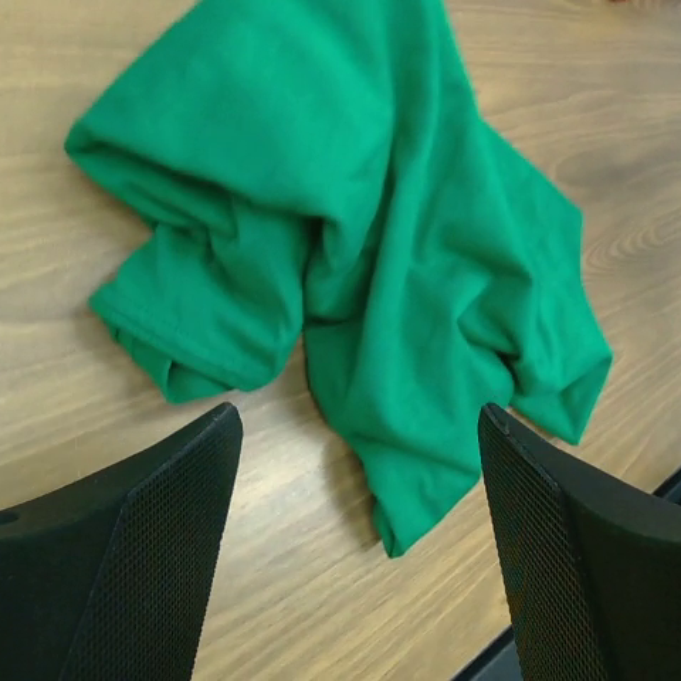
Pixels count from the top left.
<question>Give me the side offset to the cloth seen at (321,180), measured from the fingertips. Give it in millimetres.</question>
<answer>Left by 14 millimetres.</answer>
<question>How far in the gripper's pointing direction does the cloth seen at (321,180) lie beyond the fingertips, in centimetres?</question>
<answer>8.5 centimetres.</answer>
